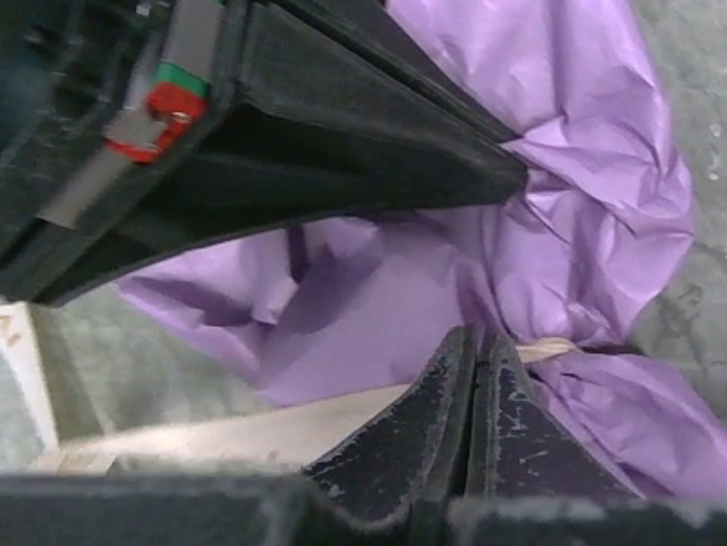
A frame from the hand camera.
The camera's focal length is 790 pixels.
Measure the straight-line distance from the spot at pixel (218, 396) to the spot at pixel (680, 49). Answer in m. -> 0.165
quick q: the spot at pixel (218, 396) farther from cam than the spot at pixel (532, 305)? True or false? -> True.
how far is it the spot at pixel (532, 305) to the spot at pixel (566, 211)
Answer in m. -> 0.024
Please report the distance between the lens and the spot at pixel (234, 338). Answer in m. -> 0.212
